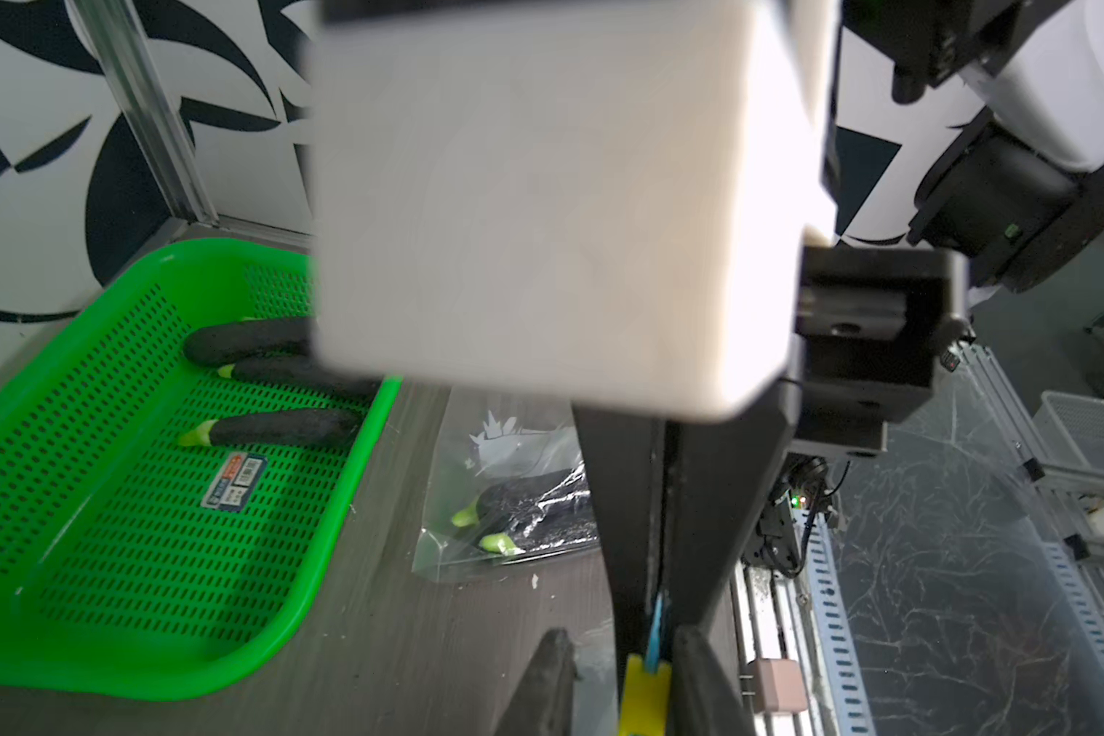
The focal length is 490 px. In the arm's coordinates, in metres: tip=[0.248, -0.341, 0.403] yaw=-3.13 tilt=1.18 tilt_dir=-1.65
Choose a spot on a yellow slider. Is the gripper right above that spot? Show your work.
Yellow slider: pixel (643, 706)
Spot straight below the gripper: (615, 658)
Offset right in the image ≈ 0.006 m
Offset up in the image ≈ -0.007 m
Image right, in the arm's axes = (cos(yaw), sin(yaw)) = (cos(-3.13), sin(-3.13)) = (-1.000, -0.012)
Image up, in the arm's axes = (-sin(yaw), cos(yaw)) = (0.012, -1.000)
Move = offset right * image right + offset up * image up = 0.006 * (-1.000, -0.012) + (-0.007) * (0.012, -1.000) = (-0.006, 0.007) m
New position = tip + move = (0.248, -0.341) + (-0.006, 0.007) = (0.242, -0.334) m
Distance to move = sqrt((-0.006)^2 + 0.007^2) = 0.009 m
Lined up (within 0.02 m)? 0.009 < 0.02, so yes
